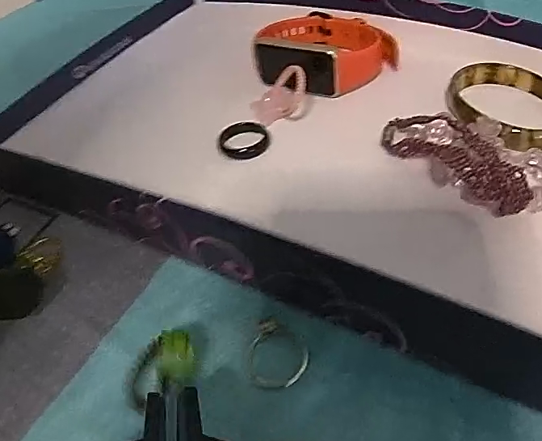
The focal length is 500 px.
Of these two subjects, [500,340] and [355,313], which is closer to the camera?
[500,340]

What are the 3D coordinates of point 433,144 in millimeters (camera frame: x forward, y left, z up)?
(180, -62, 29)

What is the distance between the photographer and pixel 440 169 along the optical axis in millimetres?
183

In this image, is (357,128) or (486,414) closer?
(486,414)

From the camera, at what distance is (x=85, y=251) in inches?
7.13

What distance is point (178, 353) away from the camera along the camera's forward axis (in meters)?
0.136

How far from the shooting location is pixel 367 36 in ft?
0.807

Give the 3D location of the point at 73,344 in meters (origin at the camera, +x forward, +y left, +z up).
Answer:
(0.151, 0.065, -0.041)

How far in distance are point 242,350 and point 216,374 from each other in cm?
1.0

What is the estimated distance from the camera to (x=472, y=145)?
17.2 cm

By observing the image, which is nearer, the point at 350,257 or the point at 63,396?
the point at 63,396

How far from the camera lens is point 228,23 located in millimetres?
294

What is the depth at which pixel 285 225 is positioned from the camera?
17.5 cm

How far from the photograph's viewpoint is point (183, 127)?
0.745ft

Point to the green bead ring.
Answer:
(174,354)

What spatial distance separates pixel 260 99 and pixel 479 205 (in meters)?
0.106

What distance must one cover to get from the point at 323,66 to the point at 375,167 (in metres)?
0.058

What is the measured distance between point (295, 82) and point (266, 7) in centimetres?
9.2
